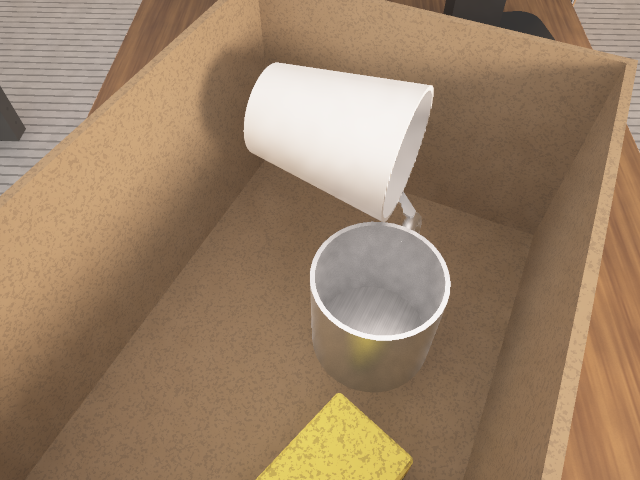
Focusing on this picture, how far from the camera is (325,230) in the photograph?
1.447 feet

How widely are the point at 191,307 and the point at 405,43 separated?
24.8 cm

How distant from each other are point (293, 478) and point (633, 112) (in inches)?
65.32

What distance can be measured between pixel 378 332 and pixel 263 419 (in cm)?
10.2

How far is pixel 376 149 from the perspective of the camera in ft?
0.950

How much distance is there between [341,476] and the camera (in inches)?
11.65

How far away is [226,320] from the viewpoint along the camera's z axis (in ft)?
1.282

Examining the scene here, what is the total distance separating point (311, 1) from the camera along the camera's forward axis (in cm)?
36.4

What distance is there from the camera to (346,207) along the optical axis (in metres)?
0.456

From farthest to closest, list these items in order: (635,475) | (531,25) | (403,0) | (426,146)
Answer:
(403,0) → (531,25) → (426,146) → (635,475)

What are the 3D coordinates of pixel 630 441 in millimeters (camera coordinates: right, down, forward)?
(204, 132, 340)

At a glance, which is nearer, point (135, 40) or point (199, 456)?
point (199, 456)

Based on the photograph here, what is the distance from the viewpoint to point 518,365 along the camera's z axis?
28.4 centimetres

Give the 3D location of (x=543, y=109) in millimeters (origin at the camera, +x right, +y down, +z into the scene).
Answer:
(150, -87, 347)

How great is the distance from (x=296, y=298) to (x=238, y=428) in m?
0.105

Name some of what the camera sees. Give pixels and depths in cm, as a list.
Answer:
- cup (340,131): 29.8 cm

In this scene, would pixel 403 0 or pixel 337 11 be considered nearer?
pixel 337 11

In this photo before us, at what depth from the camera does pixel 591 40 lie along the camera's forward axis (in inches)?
69.83
